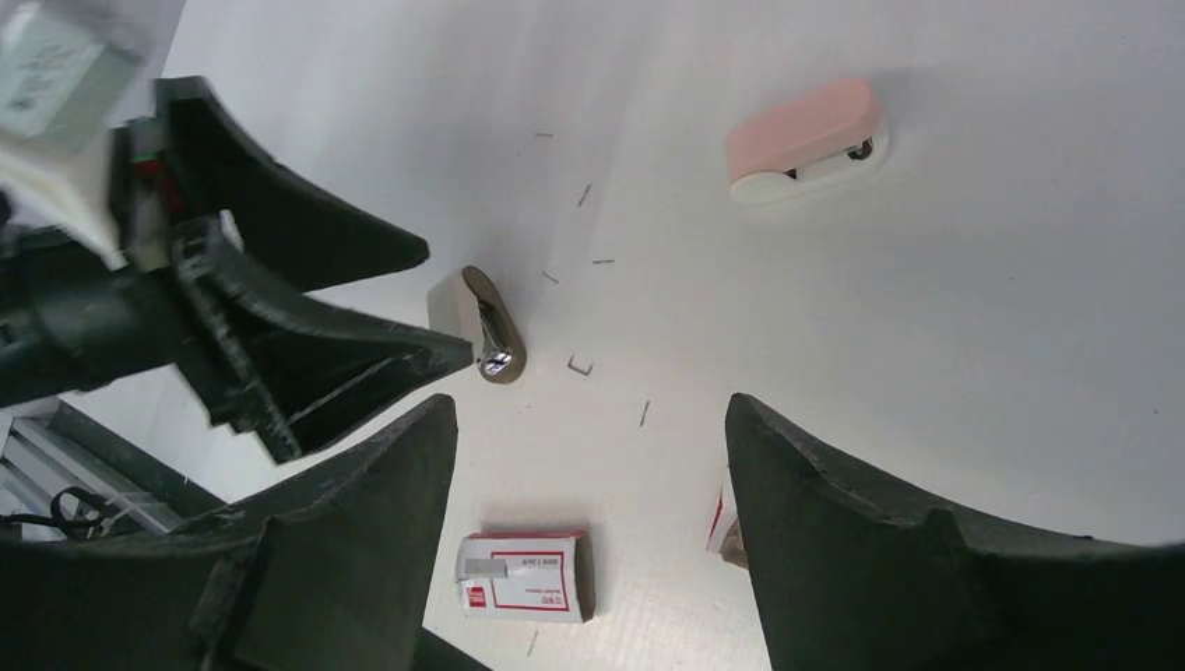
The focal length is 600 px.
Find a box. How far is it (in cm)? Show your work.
Position in the image: (524, 572)
Edge pixels: (525, 533), (525, 619)
Size in the image = 619 - 533 = 86 px
Actual size ≈ 3.9 cm
Depth = focal length * actual size / size in the image = 600 * 3.9 / 86 = 27.2 cm
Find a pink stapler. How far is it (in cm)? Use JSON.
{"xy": [804, 147], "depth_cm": 23.5}
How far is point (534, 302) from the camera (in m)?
0.325
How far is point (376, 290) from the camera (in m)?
0.390
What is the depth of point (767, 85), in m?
0.283
